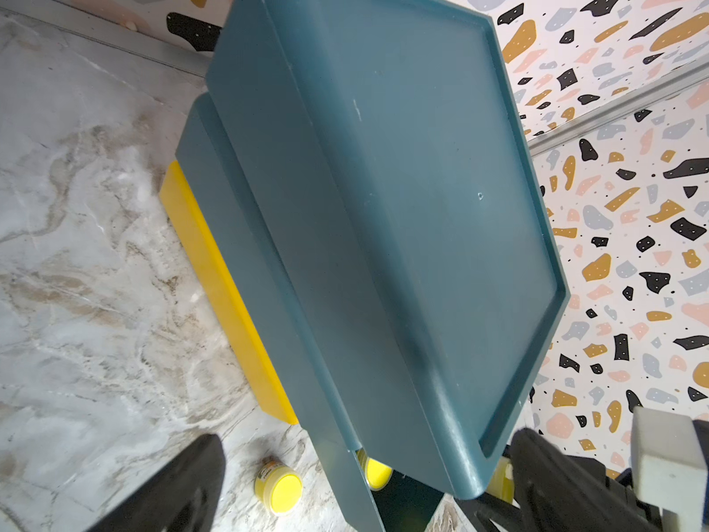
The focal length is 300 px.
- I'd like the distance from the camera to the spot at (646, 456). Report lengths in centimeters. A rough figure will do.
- Approx. 13 centimeters.
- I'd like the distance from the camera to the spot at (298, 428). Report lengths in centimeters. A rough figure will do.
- Approx. 31 centimeters.
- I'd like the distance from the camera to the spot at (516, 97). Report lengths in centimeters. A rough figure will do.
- Approx. 49 centimeters.
